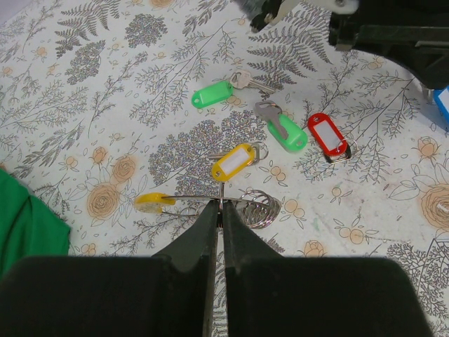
hand lateral shift for the yellow tag at <242, 156>	20 millimeters to the right
distance, fingertips to the green cloth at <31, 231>	237 millimeters
the blue tag at <438, 96> distance from fingertips	224 millimeters
the yellow tag at <242, 156> ahead of fingertips along the gripper's pointing direction	103 millimeters
range to the red-tagged key	263 millimeters
the red-tagged key offset from gripper (L/R)	98 millimeters to the right
